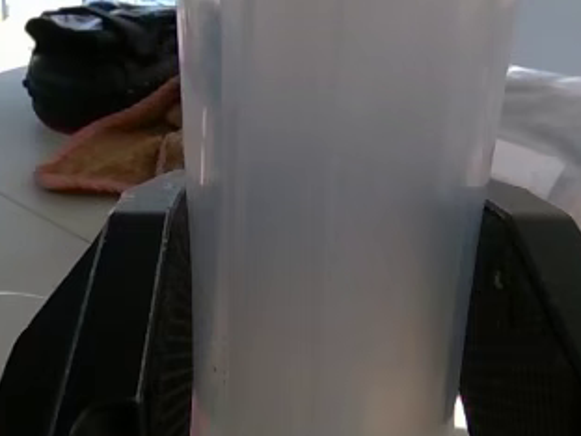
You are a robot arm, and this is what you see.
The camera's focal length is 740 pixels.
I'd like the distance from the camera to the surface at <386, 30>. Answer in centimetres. 7.2 cm.
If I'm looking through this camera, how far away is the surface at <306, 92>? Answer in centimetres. 7.4 cm.
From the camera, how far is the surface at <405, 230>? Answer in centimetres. 8.0 cm.
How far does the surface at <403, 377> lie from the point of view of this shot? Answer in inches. 3.4 in.
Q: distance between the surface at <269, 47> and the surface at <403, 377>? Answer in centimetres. 4.0 cm.
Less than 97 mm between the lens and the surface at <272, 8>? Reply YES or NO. YES.
